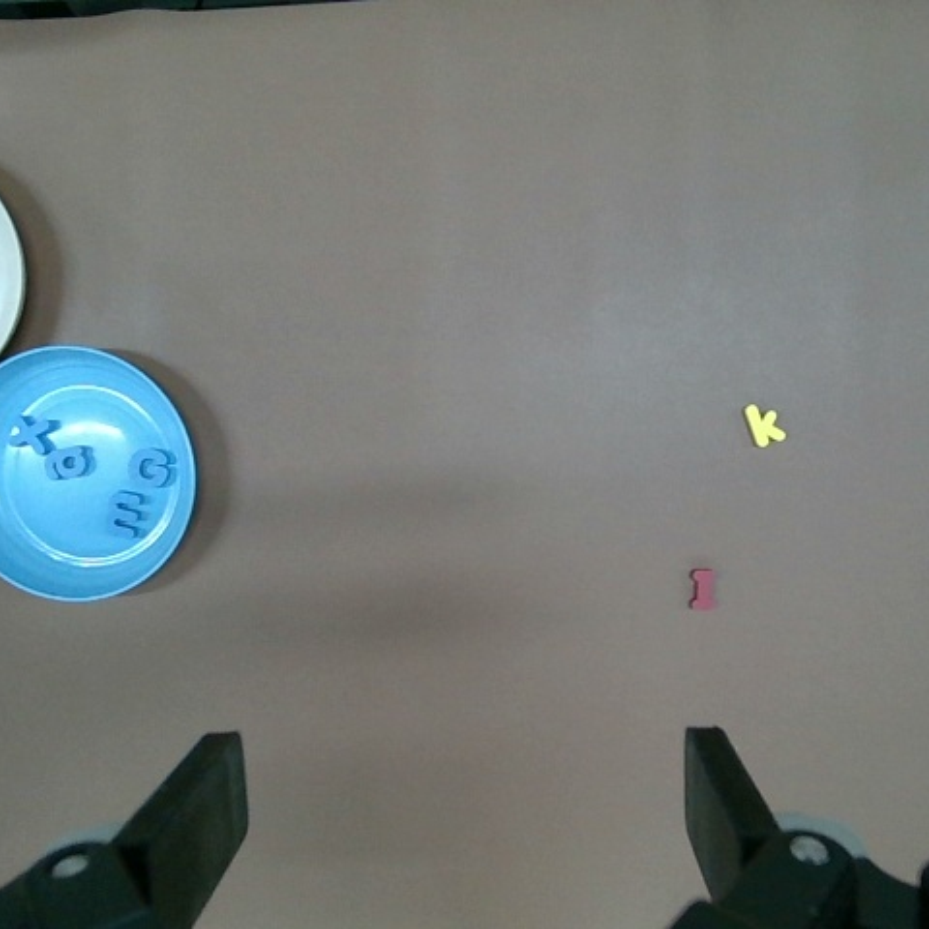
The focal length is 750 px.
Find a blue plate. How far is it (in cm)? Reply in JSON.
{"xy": [70, 469], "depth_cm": 59.0}
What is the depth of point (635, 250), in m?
0.57
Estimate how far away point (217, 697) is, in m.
0.61
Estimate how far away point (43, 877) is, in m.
0.10
